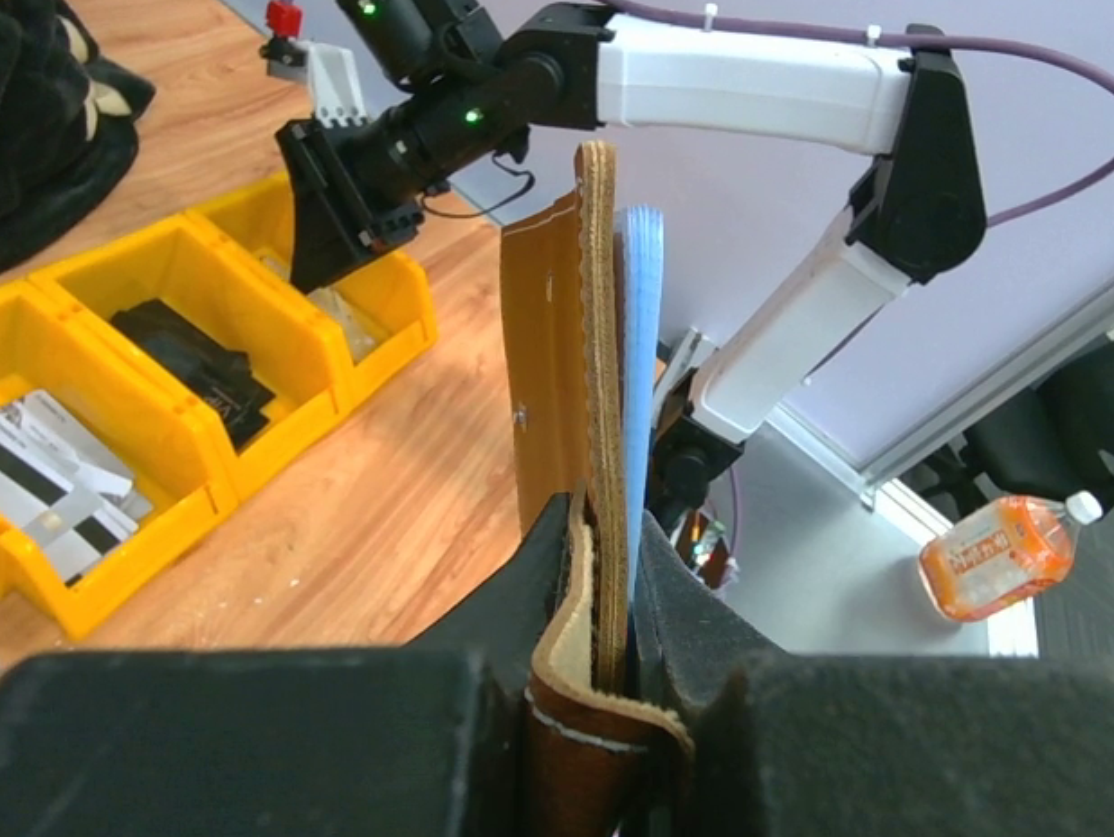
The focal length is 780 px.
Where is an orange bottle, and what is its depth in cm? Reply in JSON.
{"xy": [995, 554], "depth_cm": 83.9}
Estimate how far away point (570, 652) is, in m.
0.08
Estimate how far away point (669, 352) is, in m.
0.97
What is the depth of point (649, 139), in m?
0.86
